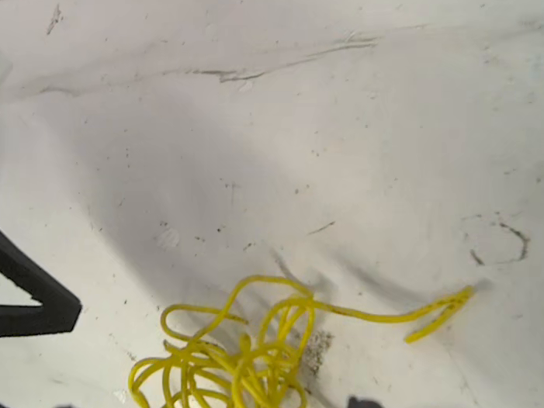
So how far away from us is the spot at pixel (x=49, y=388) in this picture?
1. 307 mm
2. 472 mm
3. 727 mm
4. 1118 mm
1
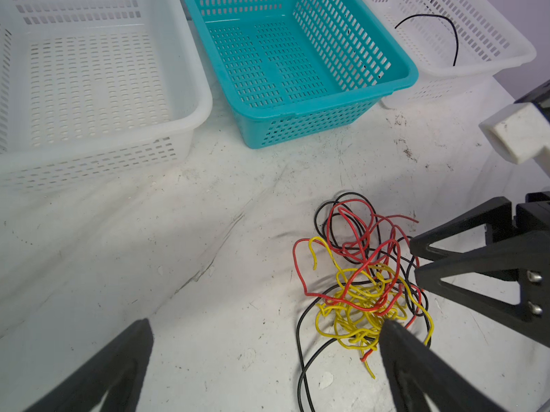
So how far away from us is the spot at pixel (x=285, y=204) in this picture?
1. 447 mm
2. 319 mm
2
